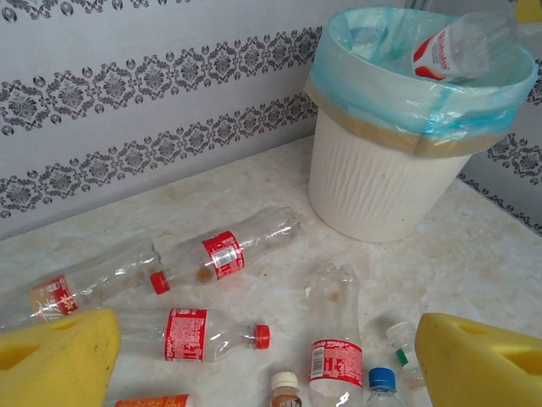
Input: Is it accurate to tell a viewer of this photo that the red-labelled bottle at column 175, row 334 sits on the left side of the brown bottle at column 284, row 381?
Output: yes
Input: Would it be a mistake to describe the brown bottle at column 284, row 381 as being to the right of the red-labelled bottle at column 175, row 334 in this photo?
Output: no
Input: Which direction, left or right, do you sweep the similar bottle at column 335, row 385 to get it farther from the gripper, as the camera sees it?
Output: right
